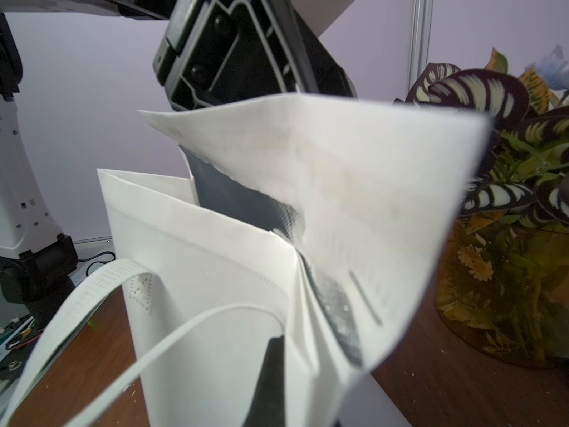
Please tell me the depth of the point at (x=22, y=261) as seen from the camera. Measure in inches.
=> It's about 13.0 in away.
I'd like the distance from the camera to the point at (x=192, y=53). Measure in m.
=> It's 0.110 m away.
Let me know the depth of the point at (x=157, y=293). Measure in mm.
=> That's 143 mm.
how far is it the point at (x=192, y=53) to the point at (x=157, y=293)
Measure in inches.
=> Roughly 4.9 in.
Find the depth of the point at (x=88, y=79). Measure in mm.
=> Its depth is about 532 mm.
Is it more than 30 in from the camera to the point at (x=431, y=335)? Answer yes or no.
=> no
